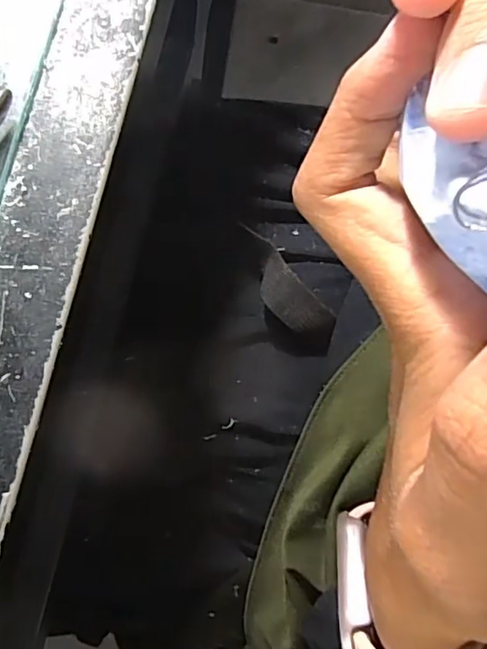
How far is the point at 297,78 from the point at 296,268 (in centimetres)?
84.2

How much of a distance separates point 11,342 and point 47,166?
61mm

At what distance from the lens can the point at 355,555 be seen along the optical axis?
19.5 centimetres

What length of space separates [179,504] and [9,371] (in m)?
0.213

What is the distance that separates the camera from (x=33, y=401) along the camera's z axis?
16.2 cm

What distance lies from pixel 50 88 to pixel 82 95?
0.011m

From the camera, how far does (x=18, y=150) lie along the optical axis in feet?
0.573

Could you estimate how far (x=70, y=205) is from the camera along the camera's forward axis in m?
0.175

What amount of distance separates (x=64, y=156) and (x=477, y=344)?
137mm

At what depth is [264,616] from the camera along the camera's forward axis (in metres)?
0.339

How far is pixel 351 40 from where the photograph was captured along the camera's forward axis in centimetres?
106.8

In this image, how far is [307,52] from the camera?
41.62 inches

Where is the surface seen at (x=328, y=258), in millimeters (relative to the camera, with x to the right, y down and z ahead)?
(43, -37, 315)

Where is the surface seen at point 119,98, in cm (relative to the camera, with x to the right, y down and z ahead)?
(-4.4, -7.8, 18.3)

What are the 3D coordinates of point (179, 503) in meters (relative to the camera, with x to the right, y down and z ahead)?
(-0.044, 0.113, 0.348)

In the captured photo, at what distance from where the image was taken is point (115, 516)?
0.353m

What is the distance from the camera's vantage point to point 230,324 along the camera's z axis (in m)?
0.325

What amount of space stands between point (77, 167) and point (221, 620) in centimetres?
31.5
